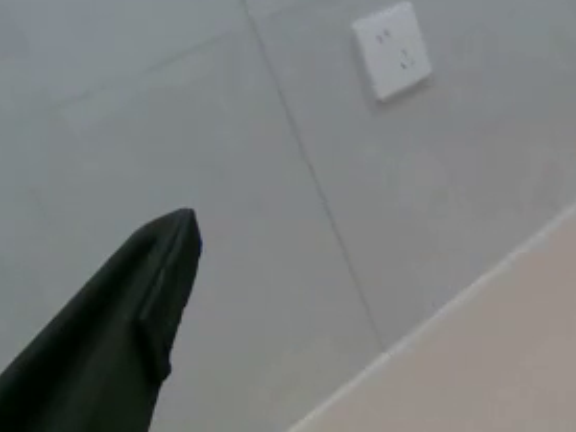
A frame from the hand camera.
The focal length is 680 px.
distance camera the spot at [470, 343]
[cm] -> It's about 77.4 cm away.
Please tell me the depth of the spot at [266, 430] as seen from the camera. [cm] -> I'd say 70.2 cm.
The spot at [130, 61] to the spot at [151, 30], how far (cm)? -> Roughly 3.3 cm in a straight line.
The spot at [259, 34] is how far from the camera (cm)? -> Depth: 67.4 cm.
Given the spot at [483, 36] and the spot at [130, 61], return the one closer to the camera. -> The spot at [130, 61] sits closer.
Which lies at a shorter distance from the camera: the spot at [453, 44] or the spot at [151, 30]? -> The spot at [151, 30], by the look of it.
